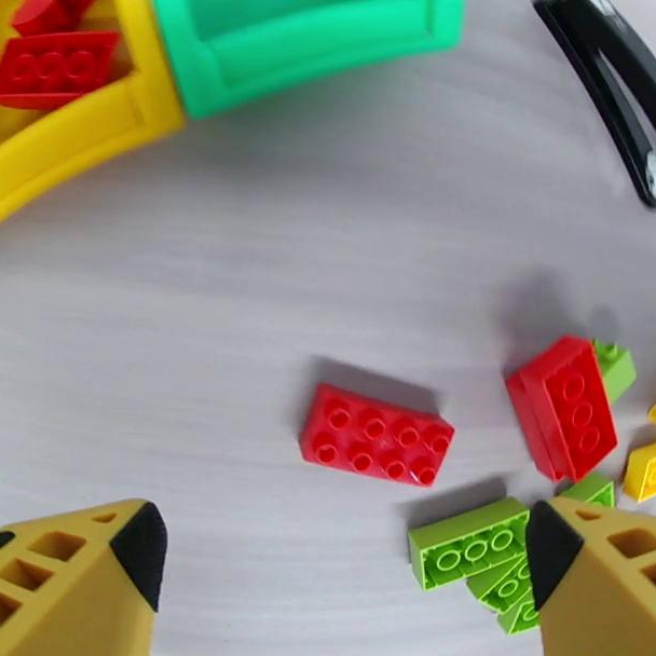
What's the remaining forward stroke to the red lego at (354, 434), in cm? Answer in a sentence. Along the tool axis, the red lego at (354, 434) sits beyond the tool tip by 8.7 cm.
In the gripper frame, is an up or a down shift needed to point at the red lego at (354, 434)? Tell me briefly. It's down.
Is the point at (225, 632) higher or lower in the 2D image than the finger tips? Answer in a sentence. In the 2D image, the point at (225, 632) appears lower than the finger tips.
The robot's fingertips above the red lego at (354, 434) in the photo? No.
